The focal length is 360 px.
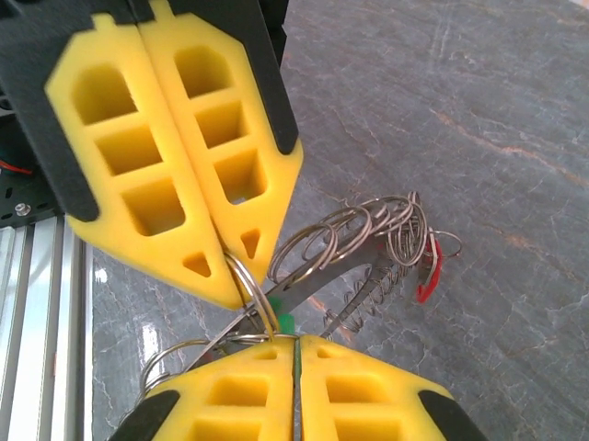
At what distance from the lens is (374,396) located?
0.236 feet

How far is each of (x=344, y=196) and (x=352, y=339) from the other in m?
0.139

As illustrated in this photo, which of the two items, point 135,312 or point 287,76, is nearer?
point 135,312

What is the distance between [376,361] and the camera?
0.251 ft

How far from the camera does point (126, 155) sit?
7.7 cm

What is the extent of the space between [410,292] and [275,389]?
0.241 metres

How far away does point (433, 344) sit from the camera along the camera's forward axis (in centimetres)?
26.1

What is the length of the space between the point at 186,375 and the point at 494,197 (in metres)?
0.338

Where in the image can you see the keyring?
(368, 230)

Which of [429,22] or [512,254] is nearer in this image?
[512,254]

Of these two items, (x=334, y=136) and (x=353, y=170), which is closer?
(x=353, y=170)

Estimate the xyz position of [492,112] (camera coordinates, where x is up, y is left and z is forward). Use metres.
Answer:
(0.118, -0.219, 0.402)

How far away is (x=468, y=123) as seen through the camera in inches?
15.55

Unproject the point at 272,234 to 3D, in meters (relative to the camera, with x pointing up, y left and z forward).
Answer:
(-0.004, 0.006, 0.086)

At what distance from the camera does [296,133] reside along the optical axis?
85mm

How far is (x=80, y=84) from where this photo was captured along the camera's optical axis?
7.0 cm

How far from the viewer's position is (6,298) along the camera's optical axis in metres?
0.316

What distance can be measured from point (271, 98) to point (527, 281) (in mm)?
285
